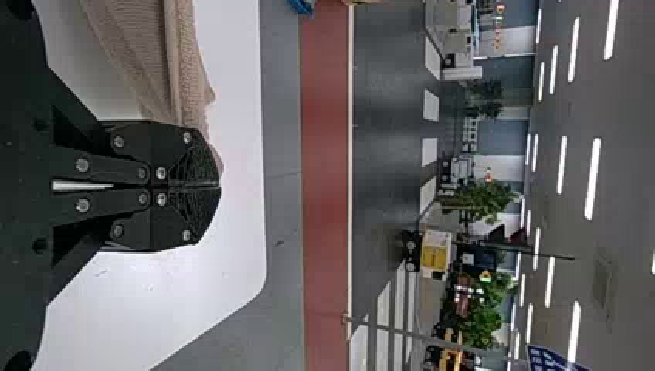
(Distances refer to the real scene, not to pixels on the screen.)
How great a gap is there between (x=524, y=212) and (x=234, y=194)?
13.863 metres

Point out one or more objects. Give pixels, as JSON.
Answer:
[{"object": "towel", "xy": [166, 70]}]

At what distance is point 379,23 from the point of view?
366.5 centimetres

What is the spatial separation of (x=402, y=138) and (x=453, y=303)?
7.697m

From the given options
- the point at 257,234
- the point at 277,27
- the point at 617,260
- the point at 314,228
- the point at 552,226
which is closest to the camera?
the point at 257,234

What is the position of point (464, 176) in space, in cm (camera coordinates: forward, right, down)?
(894.2, 351.7, -19.1)

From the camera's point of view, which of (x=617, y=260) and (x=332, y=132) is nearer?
(x=332, y=132)

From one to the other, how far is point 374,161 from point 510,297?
37.557ft

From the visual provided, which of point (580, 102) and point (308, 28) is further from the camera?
point (580, 102)

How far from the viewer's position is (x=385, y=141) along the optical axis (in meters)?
4.153

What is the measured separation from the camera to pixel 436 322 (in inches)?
366.84

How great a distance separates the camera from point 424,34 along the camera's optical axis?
235.94 inches

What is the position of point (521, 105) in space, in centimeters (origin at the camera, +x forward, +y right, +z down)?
(1292.9, 732.7, -303.6)

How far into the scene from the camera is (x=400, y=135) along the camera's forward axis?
4.846 metres

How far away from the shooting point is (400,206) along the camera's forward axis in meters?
5.106

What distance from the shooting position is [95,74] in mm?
317

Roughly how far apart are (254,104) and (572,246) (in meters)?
7.187

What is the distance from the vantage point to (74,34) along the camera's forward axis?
0.300 m
